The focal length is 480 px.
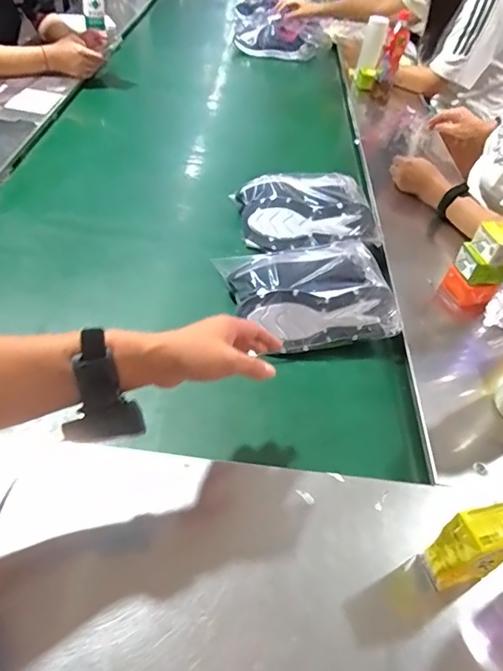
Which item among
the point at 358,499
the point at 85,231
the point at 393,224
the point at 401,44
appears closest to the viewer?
the point at 358,499

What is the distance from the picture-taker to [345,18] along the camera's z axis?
208.9 centimetres

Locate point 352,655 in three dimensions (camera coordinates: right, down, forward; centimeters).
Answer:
(9.6, 30.6, 43.5)

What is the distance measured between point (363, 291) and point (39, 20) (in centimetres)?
156.2

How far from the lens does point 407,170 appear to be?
1097mm

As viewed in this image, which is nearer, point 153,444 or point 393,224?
point 153,444

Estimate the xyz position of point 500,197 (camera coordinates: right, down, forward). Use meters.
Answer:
(0.482, -0.265, 0.974)

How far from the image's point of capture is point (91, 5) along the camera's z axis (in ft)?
5.170

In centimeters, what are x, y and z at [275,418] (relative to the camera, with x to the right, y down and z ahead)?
(3.3, 11.7, 66.1)

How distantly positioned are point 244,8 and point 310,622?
2364mm

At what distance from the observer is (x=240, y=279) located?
0.814 metres

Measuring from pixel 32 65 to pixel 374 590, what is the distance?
151.0cm

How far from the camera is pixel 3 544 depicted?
47.5 centimetres

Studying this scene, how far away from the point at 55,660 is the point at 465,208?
1.044 meters

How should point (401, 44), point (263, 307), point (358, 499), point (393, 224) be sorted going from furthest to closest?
point (401, 44) > point (393, 224) > point (263, 307) > point (358, 499)

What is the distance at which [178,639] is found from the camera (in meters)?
0.426

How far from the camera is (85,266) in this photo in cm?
86.2

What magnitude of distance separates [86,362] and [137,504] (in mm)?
212

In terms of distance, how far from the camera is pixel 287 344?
750 mm

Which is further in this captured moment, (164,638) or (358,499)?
(358,499)

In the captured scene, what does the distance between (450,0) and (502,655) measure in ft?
5.969

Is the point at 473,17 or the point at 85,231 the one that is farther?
the point at 473,17

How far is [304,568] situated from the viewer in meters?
0.494
